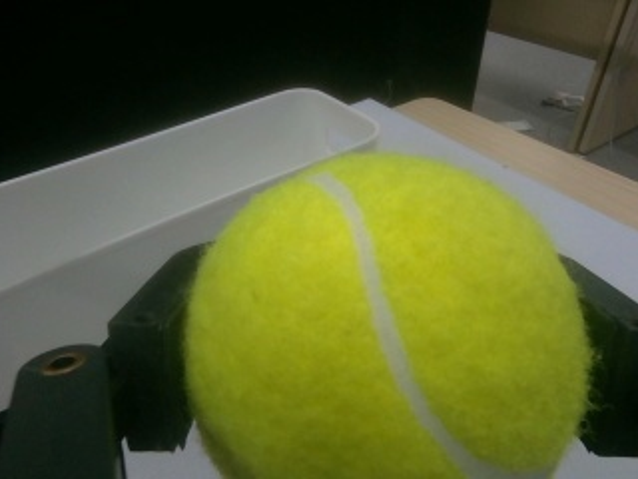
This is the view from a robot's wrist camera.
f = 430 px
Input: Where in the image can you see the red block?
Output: This image doesn't seem to have a red block in it.
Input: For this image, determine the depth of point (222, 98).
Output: Seen from the camera, point (222, 98) lies at a depth of 115.9 cm.
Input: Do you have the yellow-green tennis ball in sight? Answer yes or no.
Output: yes
